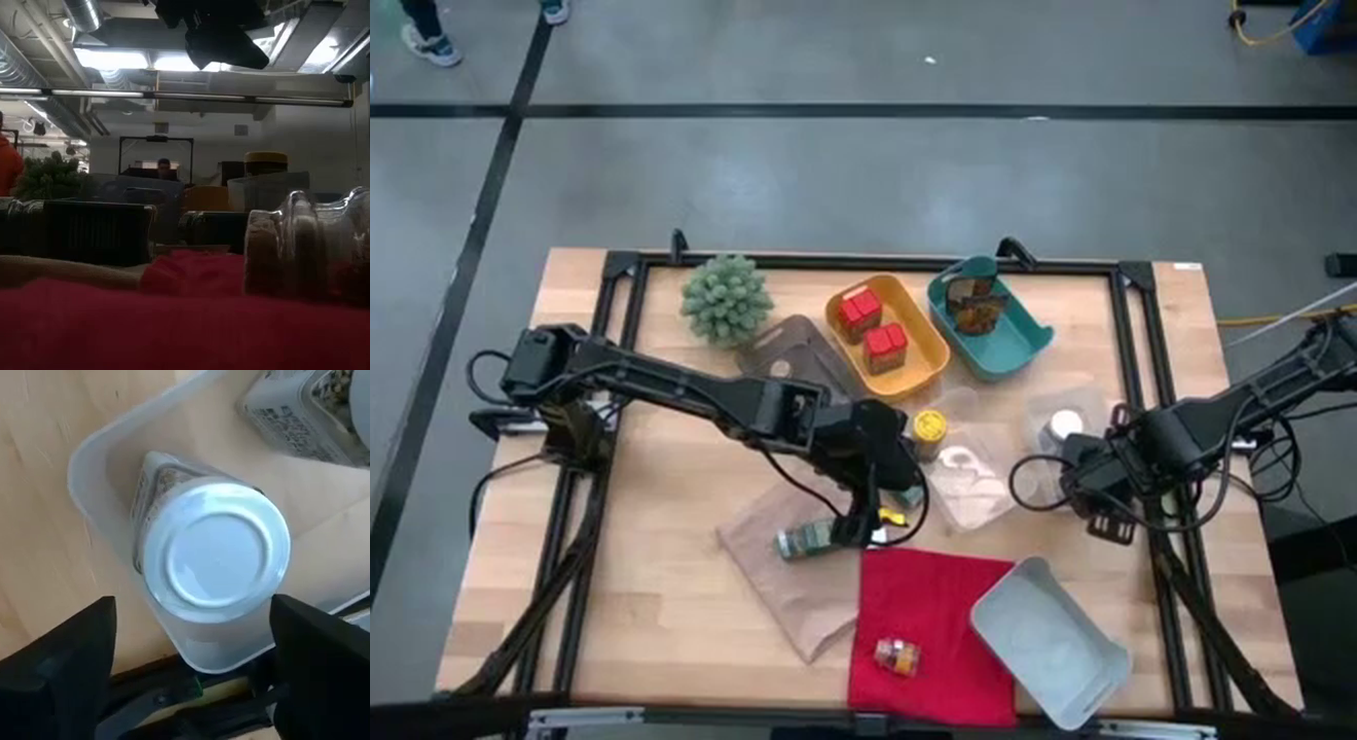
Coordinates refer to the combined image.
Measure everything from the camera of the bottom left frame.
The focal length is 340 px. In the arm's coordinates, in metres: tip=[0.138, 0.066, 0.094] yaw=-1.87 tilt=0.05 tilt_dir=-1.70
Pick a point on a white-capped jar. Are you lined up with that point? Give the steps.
White-capped jar: at (213, 556)
Spot straight below the gripper: (193, 610)
Error right in the image ~ 0.004 m
Error up in the image ~ 0.020 m
Image right, in the arm's axes = (cos(yaw), sin(yaw)) = (cos(-1.87), sin(-1.87)) = (-0.295, -0.956)
Image up, in the arm's axes = (-sin(yaw), cos(yaw)) = (0.956, -0.295)
Move = error right * image right + error up * image up = 0.004 * (-0.295, -0.956) + 0.020 * (0.956, -0.295) = (0.018, -0.010) m
Target = tip + move = (0.138, 0.066) + (0.018, -0.010) = (0.156, 0.056) m
Length of the move = sqrt(0.018**2 + (-0.010)**2) = 0.021 m
Lined up (within 0.02 m)? 0.021 >= 0.02, so no
